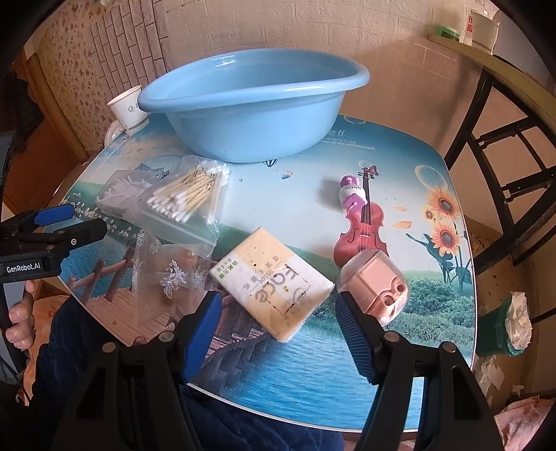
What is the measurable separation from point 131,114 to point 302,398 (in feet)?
1.492

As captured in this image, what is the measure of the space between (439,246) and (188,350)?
20.4 centimetres

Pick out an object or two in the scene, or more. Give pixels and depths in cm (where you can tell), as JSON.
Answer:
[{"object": "light blue basin", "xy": [250, 104]}, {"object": "tissue pack", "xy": [271, 281], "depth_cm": 12.2}, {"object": "small purple-capped tube", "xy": [353, 196], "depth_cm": 15.9}, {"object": "clear patterned bag", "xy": [167, 274]}, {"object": "pink case", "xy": [379, 284], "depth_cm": 11.4}]

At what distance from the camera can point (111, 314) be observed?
0.429 ft

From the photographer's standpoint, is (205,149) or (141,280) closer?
(141,280)

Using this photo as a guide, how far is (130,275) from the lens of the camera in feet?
0.492

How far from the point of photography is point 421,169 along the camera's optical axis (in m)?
0.210

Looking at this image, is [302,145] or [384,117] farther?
[384,117]

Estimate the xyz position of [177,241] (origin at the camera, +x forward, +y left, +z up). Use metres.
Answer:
(0.140, 0.072, -0.002)

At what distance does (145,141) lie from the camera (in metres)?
0.272

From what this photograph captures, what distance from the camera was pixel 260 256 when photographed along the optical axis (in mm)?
131

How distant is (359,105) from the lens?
56.6 centimetres

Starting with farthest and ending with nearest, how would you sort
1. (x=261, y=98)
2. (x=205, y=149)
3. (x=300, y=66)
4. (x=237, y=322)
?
(x=300, y=66) → (x=205, y=149) → (x=237, y=322) → (x=261, y=98)

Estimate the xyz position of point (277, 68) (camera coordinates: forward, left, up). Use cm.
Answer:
(25.2, 0.2, 26.4)

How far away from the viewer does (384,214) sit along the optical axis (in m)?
0.174

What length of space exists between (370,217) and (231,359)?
6.12 inches

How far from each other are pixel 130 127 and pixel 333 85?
0.370 m

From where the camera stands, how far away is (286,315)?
113 mm
